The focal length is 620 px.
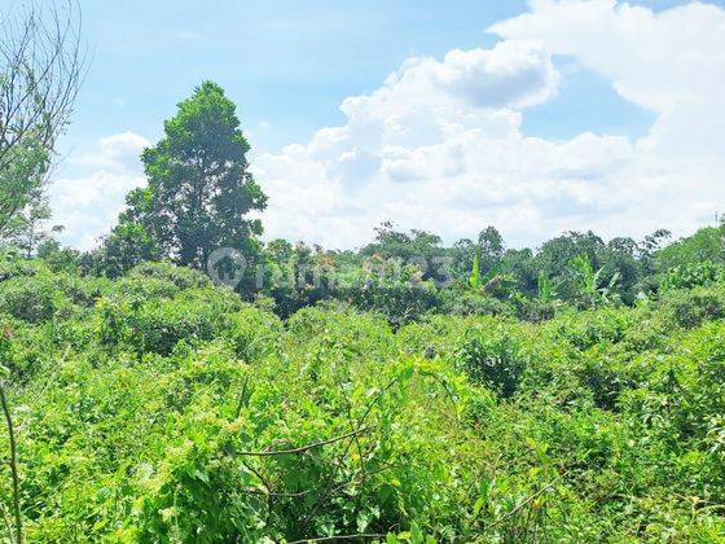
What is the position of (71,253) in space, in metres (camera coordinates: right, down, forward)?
(-10.10, -0.65, 20.95)

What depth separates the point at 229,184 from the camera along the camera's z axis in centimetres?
2291

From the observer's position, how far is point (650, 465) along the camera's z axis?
15.9ft

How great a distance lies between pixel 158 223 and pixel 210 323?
44.1 feet

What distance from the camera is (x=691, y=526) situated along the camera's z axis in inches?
137

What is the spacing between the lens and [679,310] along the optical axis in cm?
1126

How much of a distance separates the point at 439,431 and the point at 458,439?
153 millimetres

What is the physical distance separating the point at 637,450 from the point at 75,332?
7.64 metres

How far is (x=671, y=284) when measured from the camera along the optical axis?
19931 millimetres

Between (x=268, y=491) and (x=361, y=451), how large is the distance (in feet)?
1.54

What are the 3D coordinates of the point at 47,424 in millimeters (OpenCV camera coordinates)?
(-2084, 1006, 3977)

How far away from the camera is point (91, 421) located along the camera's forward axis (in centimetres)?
460

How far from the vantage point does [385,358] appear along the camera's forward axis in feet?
26.6

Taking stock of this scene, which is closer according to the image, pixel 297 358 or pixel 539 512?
pixel 539 512

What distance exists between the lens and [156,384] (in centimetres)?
469

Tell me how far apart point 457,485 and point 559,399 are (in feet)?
12.0

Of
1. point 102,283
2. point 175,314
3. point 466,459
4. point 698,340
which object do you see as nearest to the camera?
point 466,459

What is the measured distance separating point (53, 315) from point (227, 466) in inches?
400

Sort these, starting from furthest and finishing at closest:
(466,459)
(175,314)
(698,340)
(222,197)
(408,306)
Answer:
(222,197)
(408,306)
(175,314)
(698,340)
(466,459)

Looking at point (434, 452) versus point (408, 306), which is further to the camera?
point (408, 306)

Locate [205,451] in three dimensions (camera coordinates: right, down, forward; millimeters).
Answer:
(-548, 624, 2122)

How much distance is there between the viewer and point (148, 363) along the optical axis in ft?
23.2

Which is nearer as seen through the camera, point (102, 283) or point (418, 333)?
point (418, 333)
